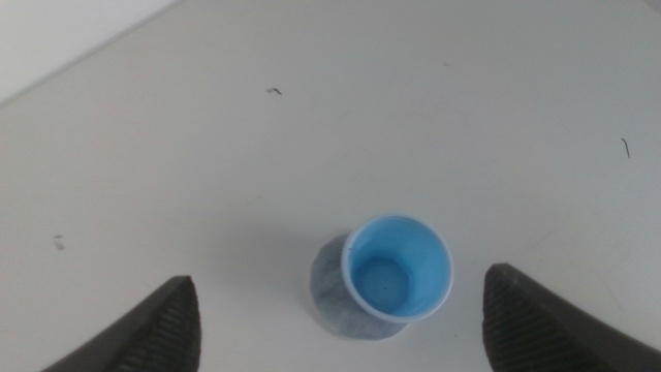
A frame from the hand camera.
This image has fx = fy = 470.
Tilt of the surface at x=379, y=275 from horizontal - 3°
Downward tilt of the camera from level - 65°
